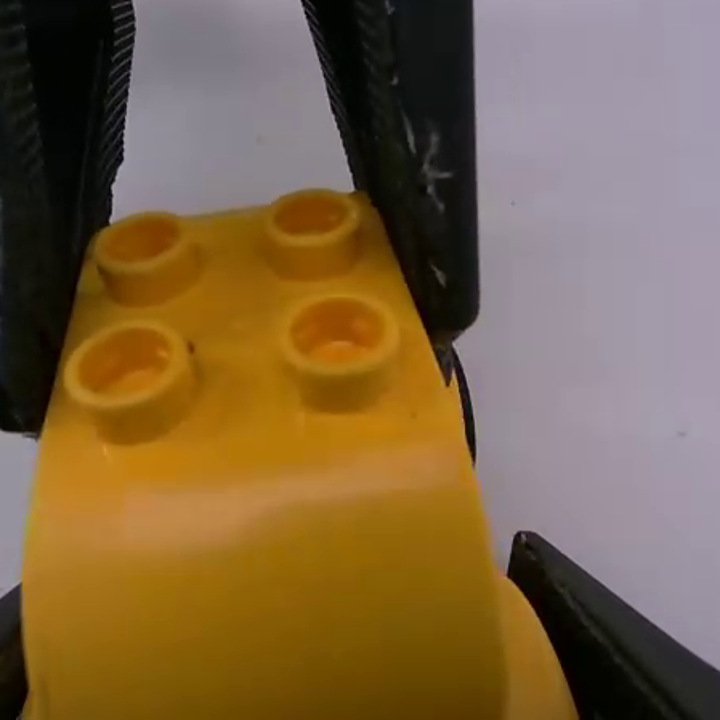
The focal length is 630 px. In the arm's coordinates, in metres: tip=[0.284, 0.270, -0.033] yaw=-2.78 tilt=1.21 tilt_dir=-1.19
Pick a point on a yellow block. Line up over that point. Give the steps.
Yellow block: at (255, 562)
Where the gripper would land: (311, 573)
Error right in the image: about -0.002 m
Error up in the image: about -0.020 m
Image right, in the arm's axes = (cos(yaw), sin(yaw)) = (cos(-2.78), sin(-2.78)) = (-0.935, -0.354)
Image up, in the arm's axes = (-sin(yaw), cos(yaw)) = (0.354, -0.935)
Move = error right * image right + error up * image up = -0.002 * (-0.935, -0.354) + (-0.020) * (0.354, -0.935) = (-0.005, 0.019) m
Target = tip + move = (0.284, 0.270) + (-0.005, 0.019) = (0.279, 0.289) m
Length of the move = sqrt((-0.005)^2 + 0.019^2) = 0.01965 m
Lined up to begin with (within 0.02 m)? 0.01965 < 0.02, so yes
